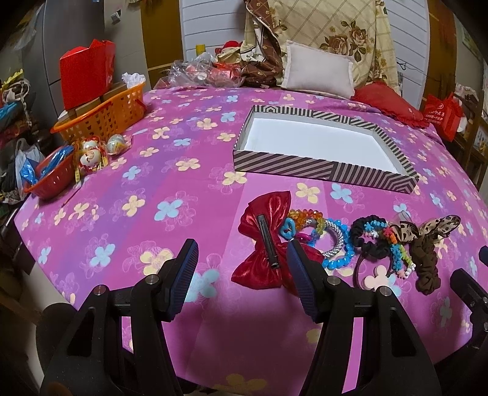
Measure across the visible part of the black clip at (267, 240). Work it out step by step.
True size ≈ 5.5 cm
Edge pixels: (259, 214), (276, 269)
Size in the image = √((276 − 259)² + (269 − 214)²) = 58 px
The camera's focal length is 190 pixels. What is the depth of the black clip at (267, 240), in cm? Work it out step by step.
Distance from the camera = focal length × true size ÷ size in the image = 190 × 5.5 ÷ 58 = 18.0 cm
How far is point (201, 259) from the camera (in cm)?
18.5
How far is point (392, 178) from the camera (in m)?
0.226
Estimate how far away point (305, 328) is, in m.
0.130
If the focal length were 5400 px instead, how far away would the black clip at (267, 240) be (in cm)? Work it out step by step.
Distance from the camera = focal length × true size ÷ size in the image = 5400 × 5.5 ÷ 58 = 512.1 cm
